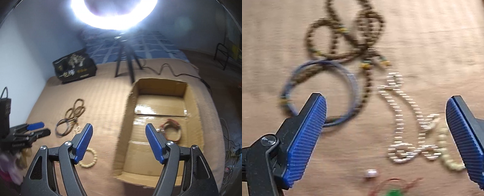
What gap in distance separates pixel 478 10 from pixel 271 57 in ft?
0.99

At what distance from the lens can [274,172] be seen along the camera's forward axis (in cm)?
7.3

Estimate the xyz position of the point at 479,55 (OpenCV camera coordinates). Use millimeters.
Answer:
(156, -51, 256)

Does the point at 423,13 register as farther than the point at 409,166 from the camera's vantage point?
Yes

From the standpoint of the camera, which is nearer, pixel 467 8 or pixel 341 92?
pixel 341 92

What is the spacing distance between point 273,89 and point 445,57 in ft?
0.66

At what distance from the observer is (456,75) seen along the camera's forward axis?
0.797ft

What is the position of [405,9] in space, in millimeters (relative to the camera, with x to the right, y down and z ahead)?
(55, -115, 260)

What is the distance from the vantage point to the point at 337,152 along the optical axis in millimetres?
203

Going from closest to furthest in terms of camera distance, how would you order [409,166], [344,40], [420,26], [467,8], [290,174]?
1. [290,174]
2. [409,166]
3. [344,40]
4. [420,26]
5. [467,8]

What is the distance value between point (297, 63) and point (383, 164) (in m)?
0.14

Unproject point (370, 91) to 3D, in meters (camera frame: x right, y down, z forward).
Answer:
(0.008, -0.007, 0.223)

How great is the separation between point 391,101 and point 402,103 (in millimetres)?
13

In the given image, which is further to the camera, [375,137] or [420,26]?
[420,26]

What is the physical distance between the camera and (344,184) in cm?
19.6

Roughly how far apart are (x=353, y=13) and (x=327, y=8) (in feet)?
0.11

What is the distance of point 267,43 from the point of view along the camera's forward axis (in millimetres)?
220

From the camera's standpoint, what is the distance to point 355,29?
0.788 feet

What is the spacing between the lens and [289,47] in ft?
0.73

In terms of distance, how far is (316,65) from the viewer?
0.22 meters

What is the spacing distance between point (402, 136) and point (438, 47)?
0.12m

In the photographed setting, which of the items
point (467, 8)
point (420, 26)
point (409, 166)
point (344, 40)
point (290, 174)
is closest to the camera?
point (290, 174)

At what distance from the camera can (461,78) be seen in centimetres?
24.2
